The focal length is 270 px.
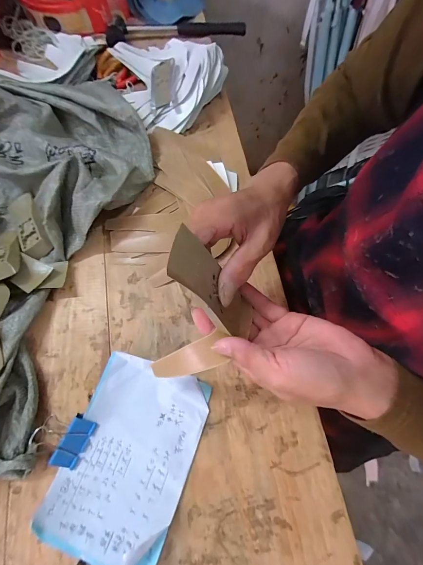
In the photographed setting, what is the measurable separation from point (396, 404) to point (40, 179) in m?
0.48

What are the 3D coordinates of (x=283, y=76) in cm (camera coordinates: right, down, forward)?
(23.1, -66.2, 87.9)

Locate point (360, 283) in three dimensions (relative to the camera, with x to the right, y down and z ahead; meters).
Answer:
(0.125, 0.001, 0.228)

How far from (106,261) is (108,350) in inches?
4.94

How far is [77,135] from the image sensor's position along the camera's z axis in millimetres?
463

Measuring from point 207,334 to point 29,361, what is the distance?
0.795 feet

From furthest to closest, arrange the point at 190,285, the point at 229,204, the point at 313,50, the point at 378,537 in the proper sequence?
the point at 378,537, the point at 313,50, the point at 229,204, the point at 190,285

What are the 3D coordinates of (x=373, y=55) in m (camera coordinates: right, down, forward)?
(0.157, -0.221, 0.267)

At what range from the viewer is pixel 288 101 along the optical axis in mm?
981

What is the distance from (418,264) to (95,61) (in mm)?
626

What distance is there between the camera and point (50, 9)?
52.8 centimetres

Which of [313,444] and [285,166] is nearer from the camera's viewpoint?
[285,166]

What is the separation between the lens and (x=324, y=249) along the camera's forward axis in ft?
1.06

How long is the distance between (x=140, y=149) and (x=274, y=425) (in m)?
0.44

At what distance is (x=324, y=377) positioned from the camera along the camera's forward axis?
0.19 metres

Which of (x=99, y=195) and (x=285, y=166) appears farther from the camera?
(x=99, y=195)

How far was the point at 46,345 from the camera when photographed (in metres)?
0.35

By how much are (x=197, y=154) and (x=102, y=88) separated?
187mm

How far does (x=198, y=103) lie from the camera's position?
44.1 cm

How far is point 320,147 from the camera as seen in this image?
0.927 ft

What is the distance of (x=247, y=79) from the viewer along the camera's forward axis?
84.6 cm

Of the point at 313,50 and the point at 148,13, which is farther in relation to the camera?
the point at 313,50

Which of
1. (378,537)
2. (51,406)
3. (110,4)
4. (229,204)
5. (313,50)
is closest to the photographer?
(229,204)
